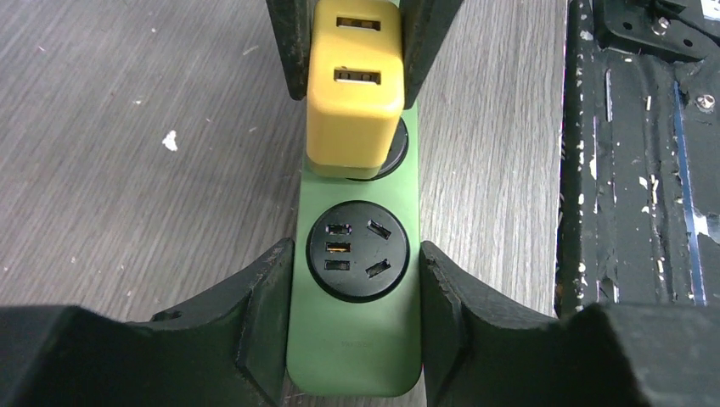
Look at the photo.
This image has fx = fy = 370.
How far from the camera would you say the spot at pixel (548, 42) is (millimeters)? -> 225 millimeters.
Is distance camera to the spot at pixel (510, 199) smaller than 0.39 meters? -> Yes.
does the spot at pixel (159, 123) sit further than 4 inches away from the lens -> Yes.
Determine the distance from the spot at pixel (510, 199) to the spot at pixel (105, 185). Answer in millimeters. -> 188 millimeters.
